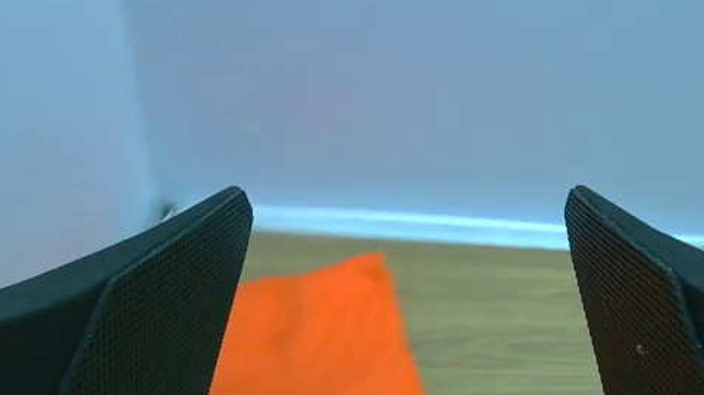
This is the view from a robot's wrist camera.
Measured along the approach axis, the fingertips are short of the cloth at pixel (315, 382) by 7.0 centimeters.
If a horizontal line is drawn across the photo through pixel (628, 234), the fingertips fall above it.
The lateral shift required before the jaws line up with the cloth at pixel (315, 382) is 9.9 centimeters left.
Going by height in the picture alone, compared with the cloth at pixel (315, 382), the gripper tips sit higher.
